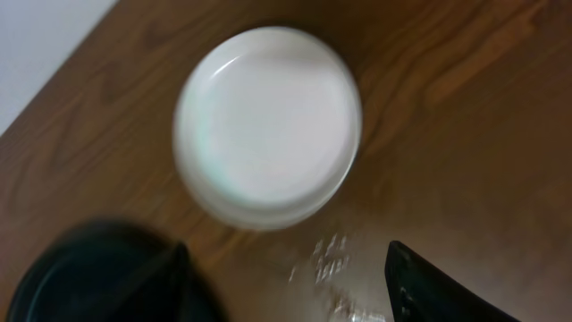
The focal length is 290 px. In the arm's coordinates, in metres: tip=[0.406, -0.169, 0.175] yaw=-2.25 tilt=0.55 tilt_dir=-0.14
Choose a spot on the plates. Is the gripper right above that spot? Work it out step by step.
Plates: pixel (268, 125)
Where the gripper would land: (345, 203)
Error right in the image ≈ -0.075 m
Error up in the image ≈ 0.077 m
Image right, in the arm's axes = (cos(yaw), sin(yaw)) = (cos(-2.25), sin(-2.25)) = (-0.628, -0.778)
Image up, in the arm's axes = (-sin(yaw), cos(yaw)) = (0.778, -0.628)
Move = error right × image right + error up × image up = -0.075 × (-0.628, -0.778) + 0.077 × (0.778, -0.628) = (0.107, 0.010) m
Goal = tip + move = (0.406, -0.169) + (0.107, 0.010) = (0.513, -0.159) m
Distance to move = √(0.107² + 0.010²) = 0.107 m
Lined up (within 0.02 m)? 0.107 ≥ 0.02, so no
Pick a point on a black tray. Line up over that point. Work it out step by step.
Black tray: pixel (79, 267)
Where the gripper would land: (345, 203)
Error right in the image ≈ -0.335 m
Error up in the image ≈ -0.094 m
Image right, in the arm's axes = (cos(yaw), sin(yaw)) = (cos(-2.25), sin(-2.25)) = (-0.628, -0.778)
Image up, in the arm's axes = (-sin(yaw), cos(yaw)) = (0.778, -0.628)
Move = error right × image right + error up × image up = -0.335 × (-0.628, -0.778) + (-0.094) × (0.778, -0.628) = (0.137, 0.320) m
Goal = tip + move = (0.406, -0.169) + (0.137, 0.320) = (0.543, 0.151) m
Distance to move = √(0.137² + 0.320²) = 0.348 m
Lined up already (within 0.02 m)? 0.348 ≥ 0.02, so no
